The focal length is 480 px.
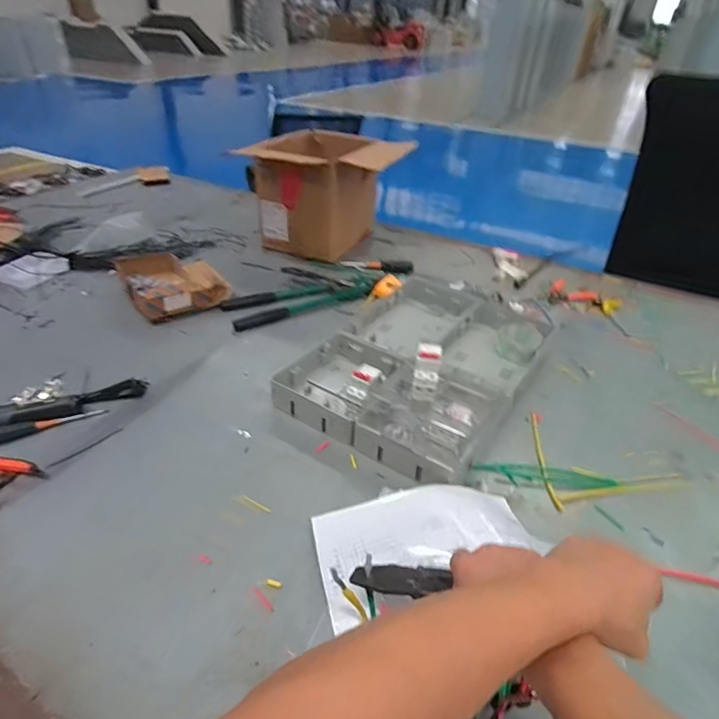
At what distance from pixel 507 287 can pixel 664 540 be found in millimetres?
745

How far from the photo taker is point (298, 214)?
1307 mm

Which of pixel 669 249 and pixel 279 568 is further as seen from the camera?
pixel 669 249

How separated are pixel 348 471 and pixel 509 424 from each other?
0.289 m

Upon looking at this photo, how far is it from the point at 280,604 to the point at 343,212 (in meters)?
1.036

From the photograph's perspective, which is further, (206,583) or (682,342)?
(682,342)

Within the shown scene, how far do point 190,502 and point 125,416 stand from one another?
22.6 centimetres

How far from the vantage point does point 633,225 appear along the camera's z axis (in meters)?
1.619

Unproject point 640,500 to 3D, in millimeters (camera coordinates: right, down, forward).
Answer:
(413, 207, 698)

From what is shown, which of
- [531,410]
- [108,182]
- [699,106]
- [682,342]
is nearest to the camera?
[531,410]

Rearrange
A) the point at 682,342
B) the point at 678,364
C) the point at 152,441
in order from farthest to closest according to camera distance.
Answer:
the point at 682,342, the point at 678,364, the point at 152,441

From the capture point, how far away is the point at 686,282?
5.343ft

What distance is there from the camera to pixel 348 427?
775 millimetres

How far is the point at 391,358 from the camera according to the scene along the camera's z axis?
903 millimetres

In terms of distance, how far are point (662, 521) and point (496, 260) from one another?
0.857 meters

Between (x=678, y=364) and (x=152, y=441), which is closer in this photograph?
(x=152, y=441)

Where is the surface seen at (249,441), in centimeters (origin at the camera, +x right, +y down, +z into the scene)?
(-17.8, 13.4, 77.2)

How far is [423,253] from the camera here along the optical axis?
1.426 meters

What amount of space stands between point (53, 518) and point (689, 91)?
1841mm

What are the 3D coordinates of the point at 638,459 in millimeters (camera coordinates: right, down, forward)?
(441, 159, 756)

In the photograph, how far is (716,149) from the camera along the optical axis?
148.2 cm

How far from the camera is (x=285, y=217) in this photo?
130.9cm

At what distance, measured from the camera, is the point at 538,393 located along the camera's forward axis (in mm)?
901
